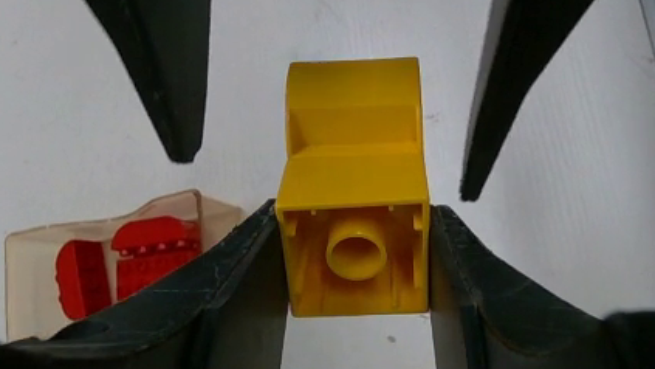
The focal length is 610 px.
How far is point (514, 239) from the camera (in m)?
0.402
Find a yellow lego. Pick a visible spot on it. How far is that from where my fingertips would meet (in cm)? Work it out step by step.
Where the fingertips would meet: at (356, 216), depth ≈ 14.9 cm
Yellow lego: at (353, 186), depth ≈ 13.0 cm
Forward = object depth − fingertip depth = 13.0 − 14.9 = -1.9 cm
Right of the fingertips ≈ 0.0 cm
Down from the fingertips ≈ -0.8 cm
Straight-line distance = √(forward² + right² + down²) = √((-1.9)² + 0.0² + (-0.8)²) = 2.1 cm
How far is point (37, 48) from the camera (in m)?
0.542
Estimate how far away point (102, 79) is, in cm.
51.6
